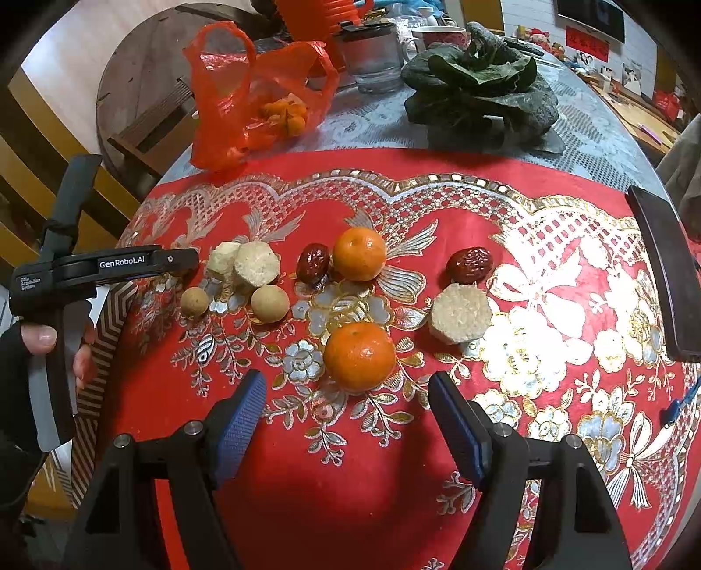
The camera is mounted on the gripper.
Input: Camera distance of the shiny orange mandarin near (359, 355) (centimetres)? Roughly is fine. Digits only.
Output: 12
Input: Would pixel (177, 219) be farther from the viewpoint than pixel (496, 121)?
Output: Yes.
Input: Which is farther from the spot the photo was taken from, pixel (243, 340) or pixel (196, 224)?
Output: pixel (196, 224)
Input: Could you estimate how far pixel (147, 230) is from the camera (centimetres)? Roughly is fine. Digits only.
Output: 32
